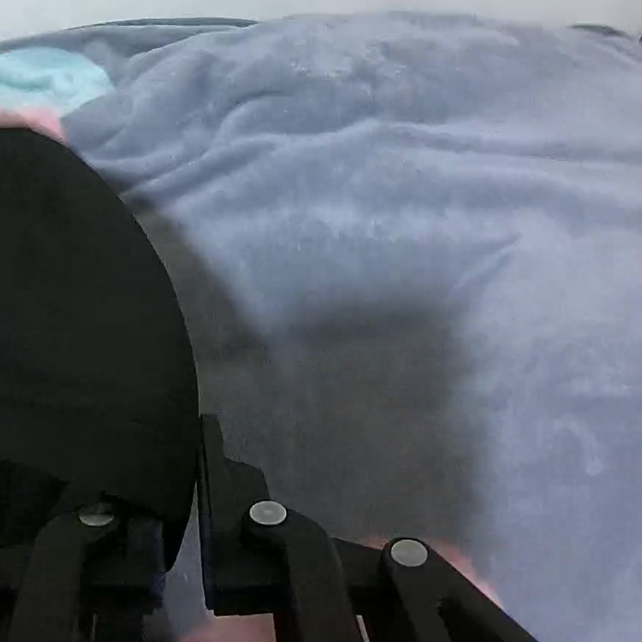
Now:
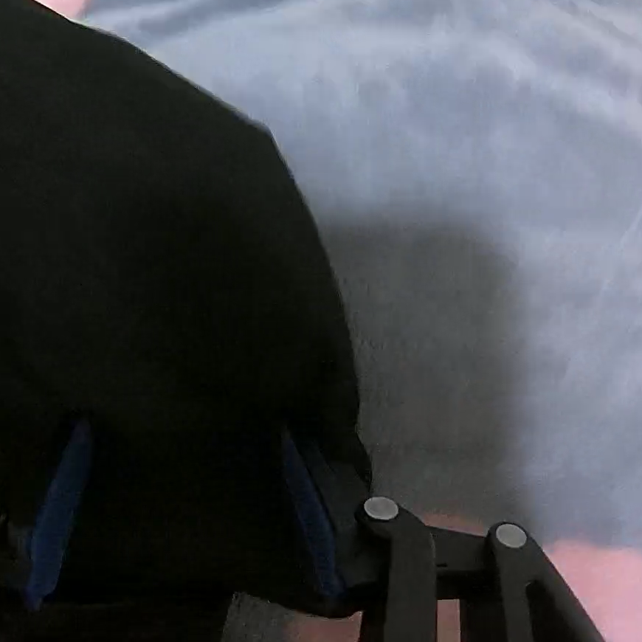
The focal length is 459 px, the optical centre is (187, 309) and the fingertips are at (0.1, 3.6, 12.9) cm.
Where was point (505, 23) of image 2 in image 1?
[338, 183]
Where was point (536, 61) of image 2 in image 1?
[361, 206]
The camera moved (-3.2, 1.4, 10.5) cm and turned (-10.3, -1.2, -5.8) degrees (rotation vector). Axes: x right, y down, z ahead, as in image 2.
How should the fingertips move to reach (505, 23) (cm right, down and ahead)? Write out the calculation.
In image 1: (338, 183)
Lens distortion: too large to triangulate
Estimated depth: about 13.3 cm
Right of the camera: about 13.8 cm
Down from the camera: about -12.4 cm
From the fingertips = (right, down, depth) - fingertips = (13.8, -12.4, 13.3) - (0.1, 3.6, 12.9) = (13.7, -16.0, 0.4) cm
Would closing now pinch that exact spot? no
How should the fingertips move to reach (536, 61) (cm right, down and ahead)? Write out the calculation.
In image 1: (361, 206)
Lens distortion: too large to triangulate
Estimated depth: about 12.6 cm
Right of the camera: about 14.4 cm
Down from the camera: about -10.2 cm
From the fingertips = (right, down, depth) - fingertips = (14.4, -10.2, 12.6) - (0.1, 3.6, 12.9) = (14.3, -13.8, -0.3) cm
Would closing now pinch that exact spot? no
